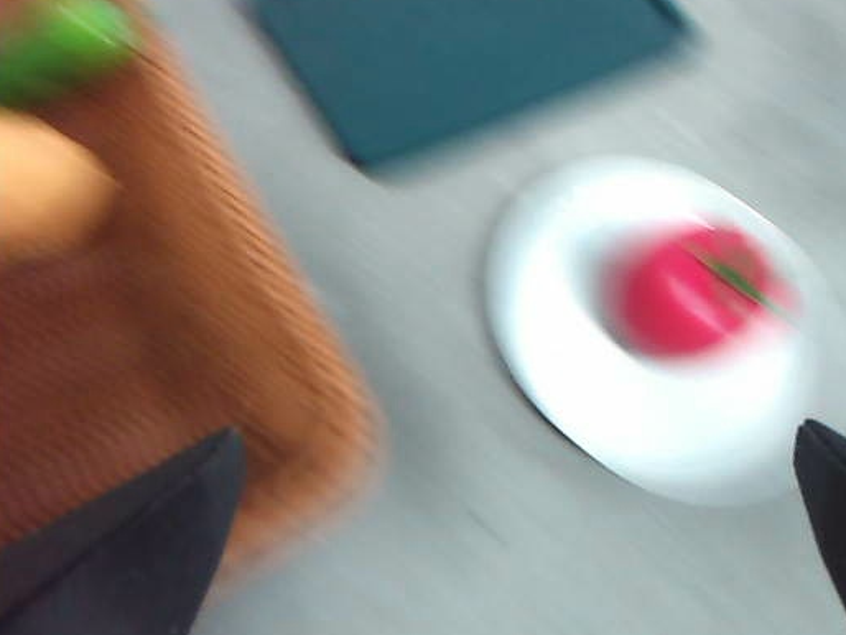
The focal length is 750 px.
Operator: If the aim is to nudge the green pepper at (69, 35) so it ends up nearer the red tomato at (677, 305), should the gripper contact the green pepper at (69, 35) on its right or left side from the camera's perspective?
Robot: left
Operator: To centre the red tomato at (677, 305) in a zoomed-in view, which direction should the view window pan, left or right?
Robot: right
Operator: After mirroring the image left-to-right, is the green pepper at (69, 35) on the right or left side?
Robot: right
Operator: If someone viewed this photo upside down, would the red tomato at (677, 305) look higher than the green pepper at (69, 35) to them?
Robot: yes
